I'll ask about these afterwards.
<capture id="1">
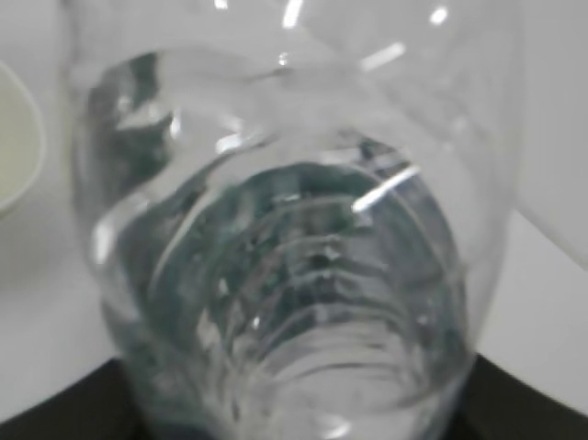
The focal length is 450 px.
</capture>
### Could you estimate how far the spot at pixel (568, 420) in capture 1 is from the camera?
6.1 cm

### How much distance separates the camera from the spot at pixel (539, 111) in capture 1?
42.9 cm

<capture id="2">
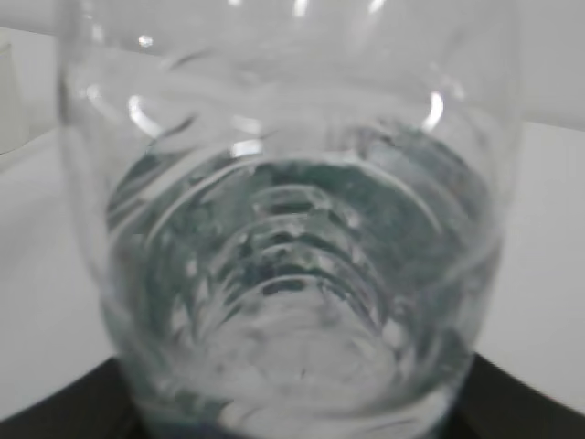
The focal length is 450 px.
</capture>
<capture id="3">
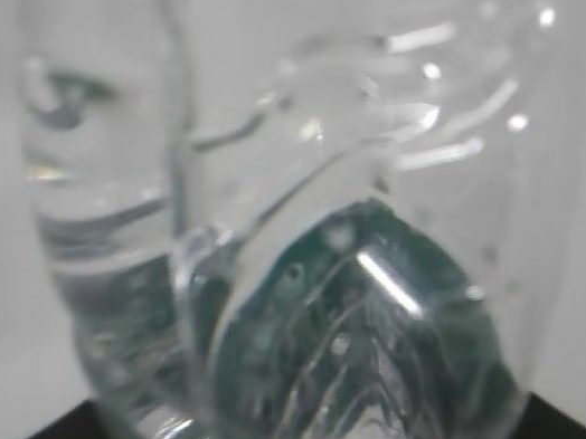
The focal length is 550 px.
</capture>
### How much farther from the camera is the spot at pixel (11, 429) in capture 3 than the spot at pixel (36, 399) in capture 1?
10.5 cm

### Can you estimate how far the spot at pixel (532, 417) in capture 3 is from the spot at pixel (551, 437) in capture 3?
0.6 cm

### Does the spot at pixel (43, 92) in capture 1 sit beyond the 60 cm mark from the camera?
no

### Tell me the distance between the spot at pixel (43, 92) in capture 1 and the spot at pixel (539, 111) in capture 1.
41.7 cm

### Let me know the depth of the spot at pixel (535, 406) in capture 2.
6.5 cm

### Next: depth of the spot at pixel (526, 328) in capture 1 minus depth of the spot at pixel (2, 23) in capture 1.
9.1 cm

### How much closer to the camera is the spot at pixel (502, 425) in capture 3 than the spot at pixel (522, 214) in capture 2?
25.1 cm

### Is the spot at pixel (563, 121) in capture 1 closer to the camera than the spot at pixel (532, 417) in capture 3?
no

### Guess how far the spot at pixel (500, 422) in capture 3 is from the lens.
7.5 cm

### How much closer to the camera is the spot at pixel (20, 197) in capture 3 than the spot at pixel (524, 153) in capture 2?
8.2 cm

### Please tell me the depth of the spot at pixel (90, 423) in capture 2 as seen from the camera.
6.1 cm

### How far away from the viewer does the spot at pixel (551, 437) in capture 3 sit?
7.0 cm

